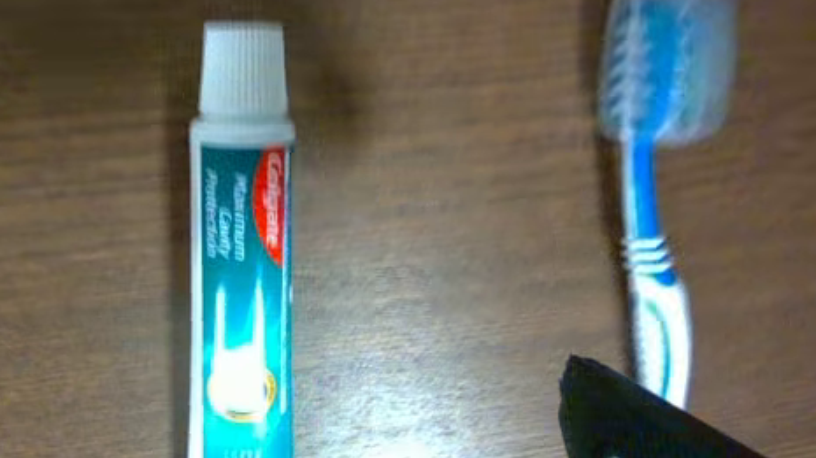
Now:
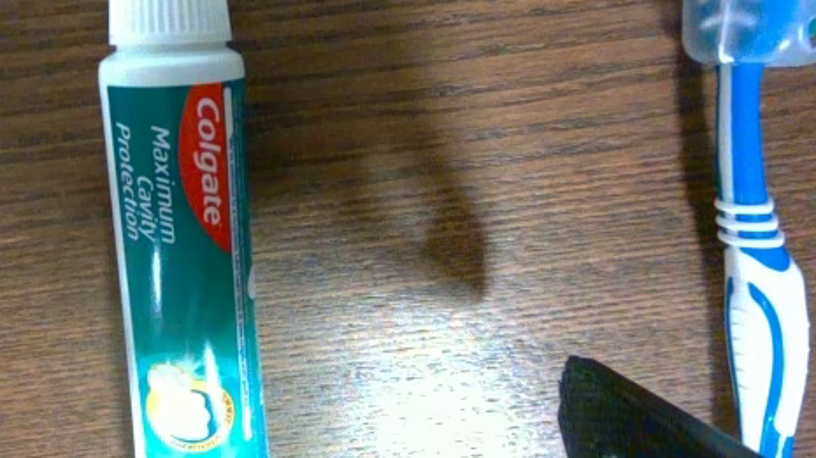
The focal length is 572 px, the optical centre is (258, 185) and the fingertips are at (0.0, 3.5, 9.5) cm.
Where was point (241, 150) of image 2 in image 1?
[291, 193]
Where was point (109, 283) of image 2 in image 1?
[172, 291]
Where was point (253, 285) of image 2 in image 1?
[290, 294]
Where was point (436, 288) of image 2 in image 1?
[421, 300]
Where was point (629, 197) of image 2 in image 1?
[561, 233]
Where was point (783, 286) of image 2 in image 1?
[670, 299]
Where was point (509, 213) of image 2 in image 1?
[477, 242]
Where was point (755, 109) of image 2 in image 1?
[648, 170]
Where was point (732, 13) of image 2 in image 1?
[631, 103]
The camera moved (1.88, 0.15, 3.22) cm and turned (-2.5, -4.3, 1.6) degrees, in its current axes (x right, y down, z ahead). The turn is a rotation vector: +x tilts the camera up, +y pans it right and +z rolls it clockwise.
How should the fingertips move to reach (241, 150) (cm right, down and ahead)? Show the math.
In image 1: (291, 193)
Lens distortion: small
With the camera's turn undone = (291, 193) rotated by (2.5, 4.3, -1.6) degrees = (334, 166)
Disparity in x = 334 − 241 = 93 px
Pixels from centre = 334 − 258 = 76 px
Depth = (focal length × move right − pixels from centre × move ahead) ÷ disparity = (572 × 1.88 − 76 × 3.22) ÷ 93 = (1075.36 − 244.72) ÷ 93 = 830.64 ÷ 93 = 8.9 cm
Right of the camera = (x − centre x) × depth ÷ focal length = (241 − 258) × 8.9 ÷ 572 = -0.3 cm
Down from the camera = (y − centre y) × depth ÷ focal length = (150 − 185) × 8.9 ÷ 572 = -0.5 cm
From the fingertips = (right, down, depth) − fingertips = (-0.3, -0.5, 8.9) − (0.0, 3.5, 9.5) = (-0.3, -4.0, -0.6) cm
Is that point where the fingertips would close? no
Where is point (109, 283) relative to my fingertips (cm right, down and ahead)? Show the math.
In image 1: (172, 291)
Lens distortion: small
With the camera's turn undone = (172, 291) rotated by (2.5, 4.3, -1.6) degrees = (219, 266)
Disparity in x = 219 − 109 = 110 px
Pixels from centre = 219 − 258 = -39 px
Depth = (focal length × move right − pixels from centre × move ahead) ÷ disparity = (572 × 1.88 − (-39) × 3.22) ÷ 110 = (1075.36 − (-125.58)) ÷ 110 = 1200.94 ÷ 110 = 10.9 cm
Right of the camera = (x − centre x) × depth ÷ focal length = (109 − 258) × 10.9 ÷ 572 = -2.8 cm
Down from the camera = (y − centre y) × depth ÷ focal length = (283 − 185) × 10.9 ÷ 572 = 1.9 cm
From the fingertips = (right, down, depth) − fingertips = (-2.8, 1.9, 10.9) − (0.0, 3.5, 9.5) = (-2.8, -1.6, 1.4) cm
Is that point where the fingertips would close? no
